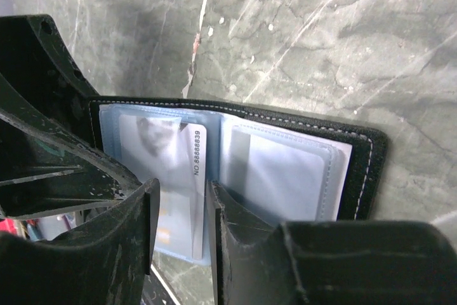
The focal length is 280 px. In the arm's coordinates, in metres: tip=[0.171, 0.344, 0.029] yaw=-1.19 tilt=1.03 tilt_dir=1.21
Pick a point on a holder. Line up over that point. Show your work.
Holder: pixel (275, 171)
Where the gripper would land: (187, 184)
Gap right in the picture ≈ 0.048 m
Gap up in the picture ≈ 0.017 m
Picture right, in the arm's axes = (cos(yaw), sin(yaw)) = (cos(-1.19), sin(-1.19)) = (0.372, -0.928)
Picture up, in the arm's axes = (-sin(yaw), cos(yaw)) = (0.928, 0.372)
Move = gap right × picture right + gap up × picture up = 0.048 × (0.372, -0.928) + 0.017 × (0.928, 0.372) = (0.034, -0.038) m
Target = tip + move = (0.171, 0.344) + (0.034, -0.038) = (0.205, 0.306) m
Length of the move = √(0.034² + (-0.038)²) = 0.051 m
Already lined up (within 0.02 m)? 0.051 ≥ 0.02, so no
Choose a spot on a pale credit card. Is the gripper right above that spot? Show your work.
Pale credit card: pixel (173, 159)
Where the gripper would land: (187, 184)
Gap right in the picture ≈ -0.007 m
Gap up in the picture ≈ 0.014 m
Picture right, in the arm's axes = (cos(yaw), sin(yaw)) = (cos(-1.19), sin(-1.19)) = (0.372, -0.928)
Picture up, in the arm's axes = (-sin(yaw), cos(yaw)) = (0.928, 0.372)
Move = gap right × picture right + gap up × picture up = -0.007 × (0.372, -0.928) + 0.014 × (0.928, 0.372) = (0.010, 0.012) m
Target = tip + move = (0.171, 0.344) + (0.010, 0.012) = (0.181, 0.356) m
Length of the move = √(0.010² + 0.012²) = 0.016 m
Lined up (within 0.02 m)? 0.016 < 0.02, so yes
